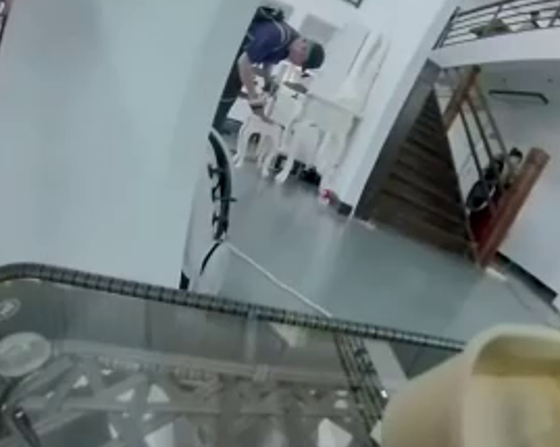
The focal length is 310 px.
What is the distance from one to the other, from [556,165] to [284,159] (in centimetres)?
329.4

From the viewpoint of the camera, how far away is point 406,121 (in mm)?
2187

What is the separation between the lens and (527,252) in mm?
3117

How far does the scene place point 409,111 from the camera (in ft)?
7.124

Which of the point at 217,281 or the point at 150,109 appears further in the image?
the point at 217,281

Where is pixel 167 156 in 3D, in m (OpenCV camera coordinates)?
(-0.130, -0.079, 0.402)

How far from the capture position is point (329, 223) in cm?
196.5

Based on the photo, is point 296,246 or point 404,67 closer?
point 296,246

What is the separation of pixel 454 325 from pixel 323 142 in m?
2.477

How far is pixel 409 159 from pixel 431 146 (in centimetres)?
63.9

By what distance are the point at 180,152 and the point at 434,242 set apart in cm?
253.7

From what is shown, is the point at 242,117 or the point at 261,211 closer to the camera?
the point at 261,211

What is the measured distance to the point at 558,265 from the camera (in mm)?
2640

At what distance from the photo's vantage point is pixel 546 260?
281.9 cm

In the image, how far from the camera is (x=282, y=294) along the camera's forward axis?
3.209ft

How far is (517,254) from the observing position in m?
3.250

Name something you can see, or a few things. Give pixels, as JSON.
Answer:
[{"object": "table", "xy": [44, 429]}]

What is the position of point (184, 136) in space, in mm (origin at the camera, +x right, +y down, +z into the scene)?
(-115, -105, 416)
